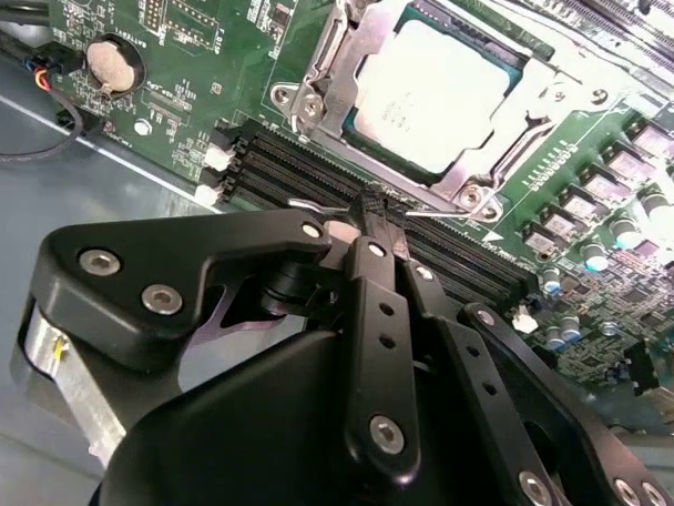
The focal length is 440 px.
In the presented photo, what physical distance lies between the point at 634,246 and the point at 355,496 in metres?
0.154

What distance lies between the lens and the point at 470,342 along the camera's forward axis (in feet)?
0.312

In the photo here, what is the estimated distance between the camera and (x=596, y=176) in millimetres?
150

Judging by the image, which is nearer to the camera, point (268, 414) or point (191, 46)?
point (268, 414)

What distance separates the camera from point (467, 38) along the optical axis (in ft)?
0.444

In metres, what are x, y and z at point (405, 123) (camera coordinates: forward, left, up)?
(0.154, -0.024, 0.045)

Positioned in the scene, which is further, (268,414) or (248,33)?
(248,33)

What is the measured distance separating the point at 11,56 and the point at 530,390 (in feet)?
0.834

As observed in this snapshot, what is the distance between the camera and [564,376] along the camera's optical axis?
0.231 m

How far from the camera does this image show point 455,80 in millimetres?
141

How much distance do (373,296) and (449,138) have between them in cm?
8.4

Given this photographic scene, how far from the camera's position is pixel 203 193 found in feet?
0.608

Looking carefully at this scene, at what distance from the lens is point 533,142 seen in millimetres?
151

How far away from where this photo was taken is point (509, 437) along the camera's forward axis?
7.2 cm

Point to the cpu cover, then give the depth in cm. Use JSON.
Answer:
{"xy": [328, 63], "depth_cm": 14.9}

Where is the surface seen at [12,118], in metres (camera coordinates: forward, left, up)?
(0.190, 0.142, 0.059)

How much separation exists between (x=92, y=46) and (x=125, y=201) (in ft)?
0.201

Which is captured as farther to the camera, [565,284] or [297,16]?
[565,284]
